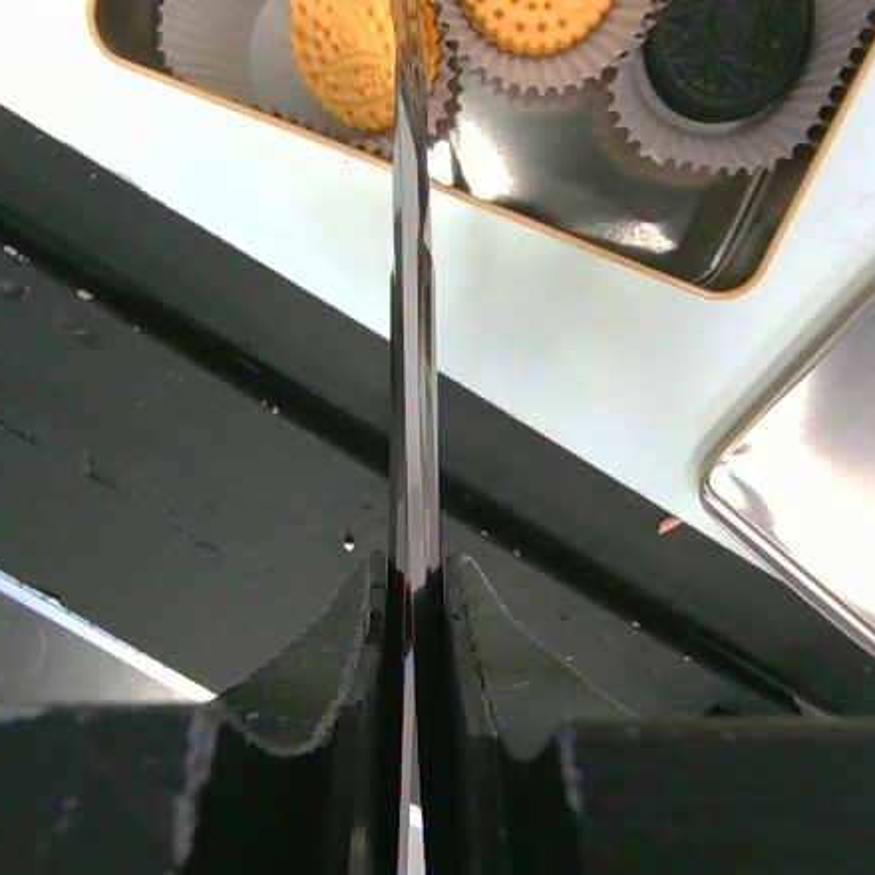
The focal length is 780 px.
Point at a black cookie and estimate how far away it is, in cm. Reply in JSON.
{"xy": [728, 50], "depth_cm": 21.3}
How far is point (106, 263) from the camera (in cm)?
27.7
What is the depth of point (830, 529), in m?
0.27
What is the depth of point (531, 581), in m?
0.29
